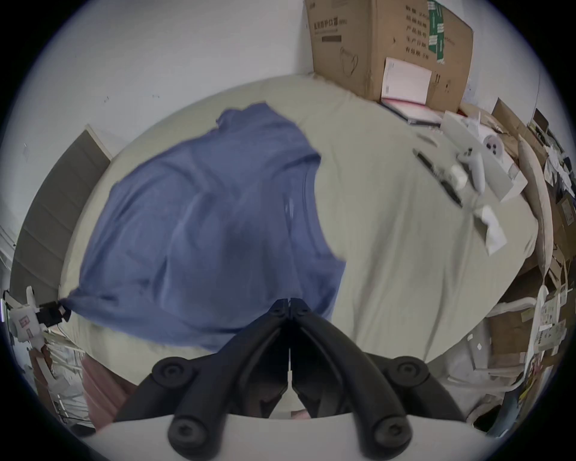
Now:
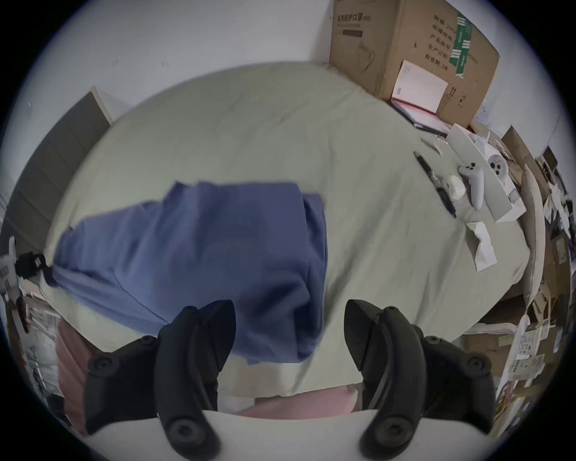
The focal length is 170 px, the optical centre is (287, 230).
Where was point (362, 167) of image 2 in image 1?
[368, 174]
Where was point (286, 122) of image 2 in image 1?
[288, 139]
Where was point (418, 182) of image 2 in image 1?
[422, 180]
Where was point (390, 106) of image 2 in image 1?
[382, 106]
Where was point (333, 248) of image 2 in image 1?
[354, 260]
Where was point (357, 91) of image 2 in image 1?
[348, 96]
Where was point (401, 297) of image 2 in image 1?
[421, 295]
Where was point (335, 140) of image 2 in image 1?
[337, 151]
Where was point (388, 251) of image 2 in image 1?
[405, 253]
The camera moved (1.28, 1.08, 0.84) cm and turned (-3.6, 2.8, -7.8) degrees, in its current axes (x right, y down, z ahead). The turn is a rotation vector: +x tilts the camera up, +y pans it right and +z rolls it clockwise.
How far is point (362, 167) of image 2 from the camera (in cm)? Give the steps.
Match in image 1: (368, 174)
Lens distortion: too large to triangulate
Depth by eye ≈ 22.3 cm
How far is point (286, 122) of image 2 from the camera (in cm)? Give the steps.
Match in image 1: (288, 139)
Lens distortion: too large to triangulate
Depth by eye ≈ 27.5 cm
